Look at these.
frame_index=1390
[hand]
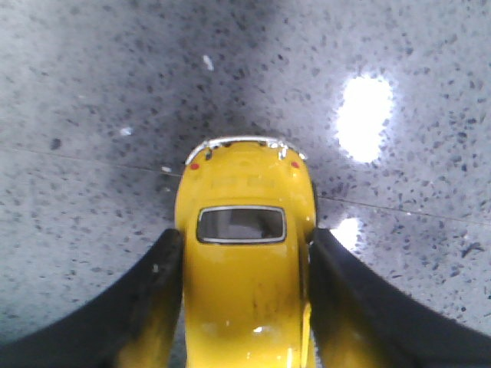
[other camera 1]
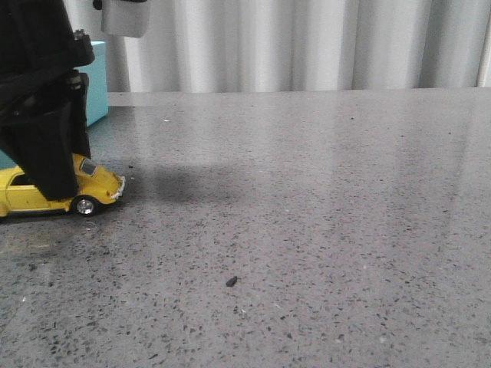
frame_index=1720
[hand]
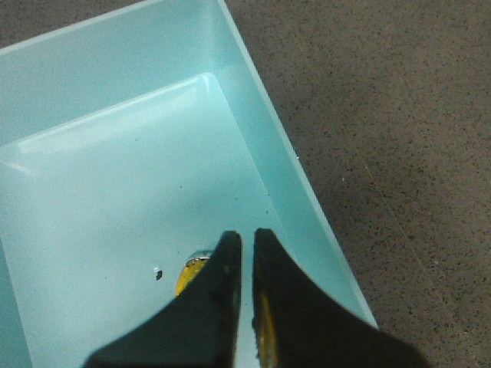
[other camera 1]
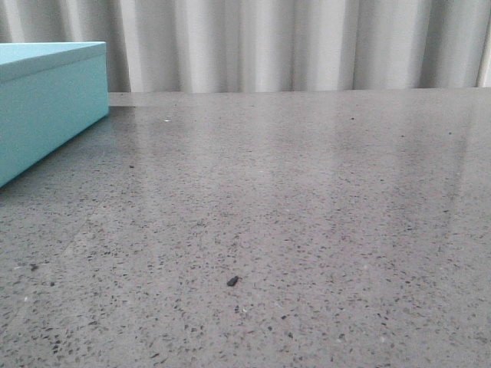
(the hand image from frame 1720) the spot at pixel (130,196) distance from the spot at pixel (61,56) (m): 0.119
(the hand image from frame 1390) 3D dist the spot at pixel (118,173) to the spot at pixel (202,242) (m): 0.057
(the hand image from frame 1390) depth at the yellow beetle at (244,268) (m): 0.098
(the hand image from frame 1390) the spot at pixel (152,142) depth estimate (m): 0.137
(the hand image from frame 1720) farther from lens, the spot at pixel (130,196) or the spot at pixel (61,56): spot at pixel (130,196)
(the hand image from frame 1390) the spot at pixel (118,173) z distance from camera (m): 0.142
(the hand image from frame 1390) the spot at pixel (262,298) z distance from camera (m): 0.096
